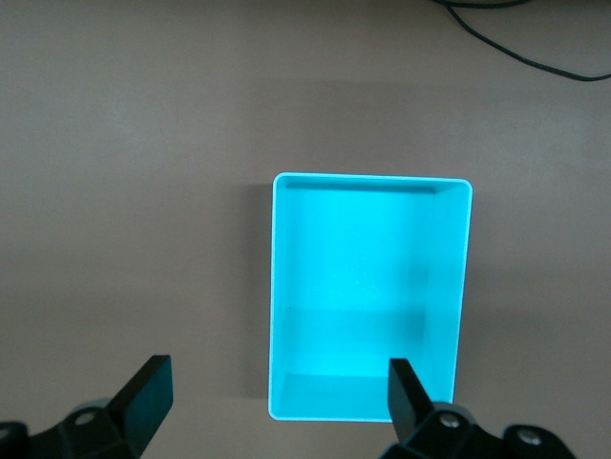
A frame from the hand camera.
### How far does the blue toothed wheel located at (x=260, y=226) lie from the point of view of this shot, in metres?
Blue toothed wheel not found

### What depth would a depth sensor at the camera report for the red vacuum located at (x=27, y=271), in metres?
No red vacuum in view

